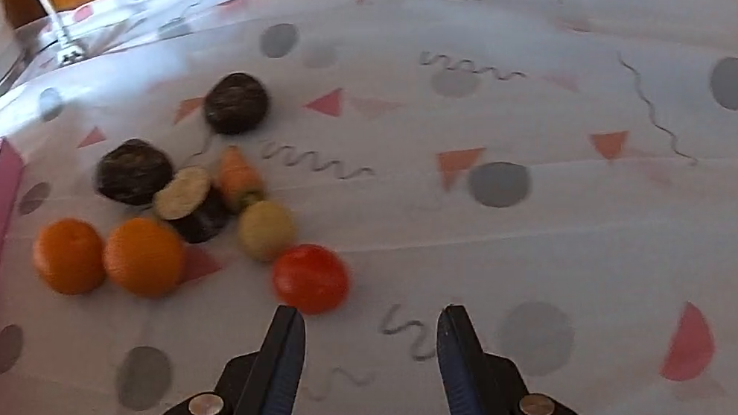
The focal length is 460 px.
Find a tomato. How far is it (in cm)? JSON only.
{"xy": [311, 279], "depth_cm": 17.6}
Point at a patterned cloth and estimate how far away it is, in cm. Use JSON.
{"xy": [646, 155], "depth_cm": 21.1}
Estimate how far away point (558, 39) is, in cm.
25.5
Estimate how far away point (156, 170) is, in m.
0.237
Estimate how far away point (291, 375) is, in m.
0.096
